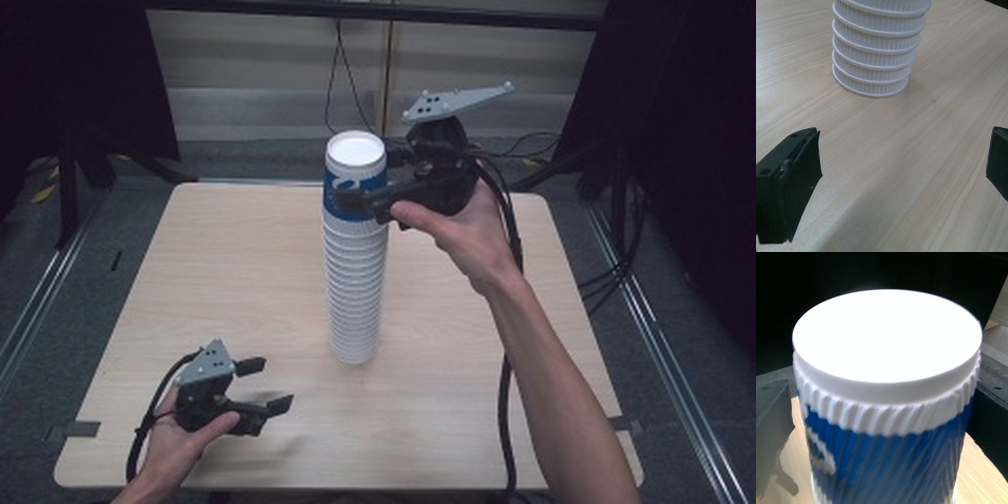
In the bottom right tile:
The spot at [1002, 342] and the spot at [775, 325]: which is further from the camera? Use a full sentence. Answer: Of the spot at [1002, 342] and the spot at [775, 325], the one sitting further away is the spot at [1002, 342].
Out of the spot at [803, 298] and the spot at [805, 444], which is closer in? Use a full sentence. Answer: When the spot at [803, 298] and the spot at [805, 444] are compared by distance to the camera, the closer is the spot at [805, 444].
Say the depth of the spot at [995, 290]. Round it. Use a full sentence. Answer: The spot at [995, 290] appears at a camera distance of 128 centimetres.
